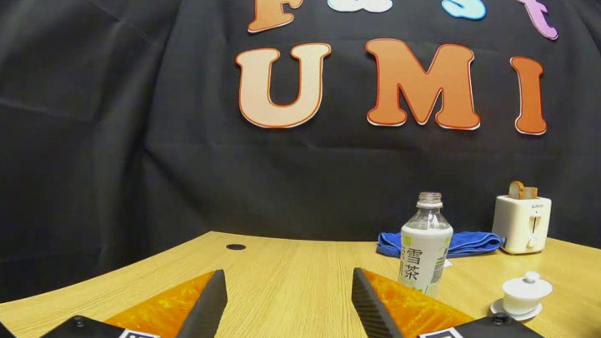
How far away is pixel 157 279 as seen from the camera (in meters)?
0.396

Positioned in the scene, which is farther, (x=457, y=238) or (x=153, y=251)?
(x=153, y=251)

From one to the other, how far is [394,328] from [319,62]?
855 millimetres

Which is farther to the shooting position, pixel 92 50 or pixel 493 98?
pixel 493 98

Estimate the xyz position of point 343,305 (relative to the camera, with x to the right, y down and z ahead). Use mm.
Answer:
(71, 248, 373)

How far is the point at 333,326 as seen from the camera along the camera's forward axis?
0.303 meters

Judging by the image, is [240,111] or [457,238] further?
[240,111]

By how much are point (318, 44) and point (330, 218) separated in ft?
2.132

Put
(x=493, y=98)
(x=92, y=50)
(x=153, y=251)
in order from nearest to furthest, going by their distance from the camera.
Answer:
(x=92, y=50)
(x=493, y=98)
(x=153, y=251)

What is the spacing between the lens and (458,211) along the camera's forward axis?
0.748 meters

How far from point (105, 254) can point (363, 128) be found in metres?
0.943

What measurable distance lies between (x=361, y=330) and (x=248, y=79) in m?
0.851

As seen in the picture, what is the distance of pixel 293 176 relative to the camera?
2.645 feet

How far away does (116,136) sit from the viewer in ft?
2.339

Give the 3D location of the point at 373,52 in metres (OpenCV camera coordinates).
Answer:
(0.243, -0.431, 0.778)

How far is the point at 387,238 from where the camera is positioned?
2.432 ft

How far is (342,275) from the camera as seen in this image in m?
0.508

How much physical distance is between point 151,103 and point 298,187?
0.647 metres

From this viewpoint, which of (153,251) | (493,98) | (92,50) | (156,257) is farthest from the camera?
(153,251)

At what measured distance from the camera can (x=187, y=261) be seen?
51.5 centimetres

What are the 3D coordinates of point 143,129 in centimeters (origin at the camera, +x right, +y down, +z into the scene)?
(-56.5, -15.9, 83.4)

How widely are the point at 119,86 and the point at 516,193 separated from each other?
135.5 centimetres

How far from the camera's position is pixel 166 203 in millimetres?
839
